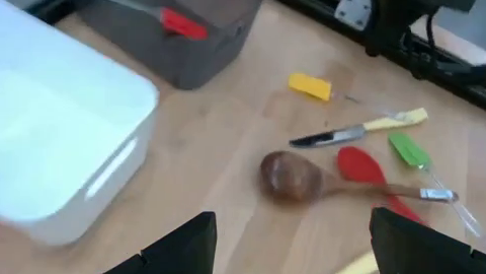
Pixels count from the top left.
Query: does the gripper need to shift left to line up with the cream-handled knife near (404, 119)
Result: no
Query: does the gripper need to shift left to line up with the smooth grey bin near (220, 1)
Result: yes
Query: does the gripper need to shift left to line up with the green spatula near (413, 154)
Result: no
Query: Along the approach direction, how far is the smooth grey bin past the fingertips? A rough figure will do. Spell it out.
Result: thirty-seven centimetres
Query: How far is the smooth grey bin from the tool's pointing line, up or down, in the wrist camera image? A rough figure will do. Spell it out.
Result: eleven centimetres up
